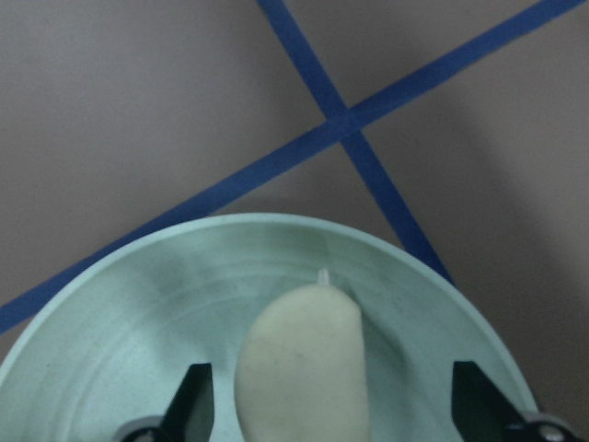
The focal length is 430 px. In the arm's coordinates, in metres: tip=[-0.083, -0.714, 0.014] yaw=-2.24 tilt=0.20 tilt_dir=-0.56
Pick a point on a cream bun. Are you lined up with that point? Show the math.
Cream bun: pixel (304, 364)
Going straight down, the gripper lands at: (329, 375)
Offset right in the image ≈ -0.009 m
Offset up in the image ≈ 0.011 m
Image right, in the arm's axes = (cos(yaw), sin(yaw)) = (cos(-2.24), sin(-2.24)) = (-0.620, -0.784)
Image up, in the arm's axes = (-sin(yaw), cos(yaw)) = (0.784, -0.620)
Move = offset right · image right + offset up · image up = -0.009 · (-0.620, -0.784) + 0.011 · (0.784, -0.620) = (0.014, 0.000) m
Goal = tip + move = (-0.083, -0.714) + (0.014, 0.000) = (-0.069, -0.714) m
Distance to move = √(0.014² + 0.000²) = 0.014 m
Lined up (within 0.02 m)? 0.014 < 0.02, so yes
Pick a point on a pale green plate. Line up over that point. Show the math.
Pale green plate: pixel (110, 341)
Going straight down, the gripper lands at: (329, 375)
Offset right in the image ≈ -0.083 m
Offset up in the image ≈ 0.013 m
Image right, in the arm's axes = (cos(yaw), sin(yaw)) = (cos(-2.24), sin(-2.24)) = (-0.620, -0.784)
Image up, in the arm's axes = (-sin(yaw), cos(yaw)) = (0.784, -0.620)
Move = offset right · image right + offset up · image up = -0.083 · (-0.620, -0.784) + 0.013 · (0.784, -0.620) = (0.062, 0.057) m
Goal = tip + move = (-0.083, -0.714) + (0.062, 0.057) = (-0.021, -0.657) m
Distance to move = √(0.062² + 0.057²) = 0.084 m
Lined up before moving (within 0.02 m)? 0.084 ≥ 0.02, so no
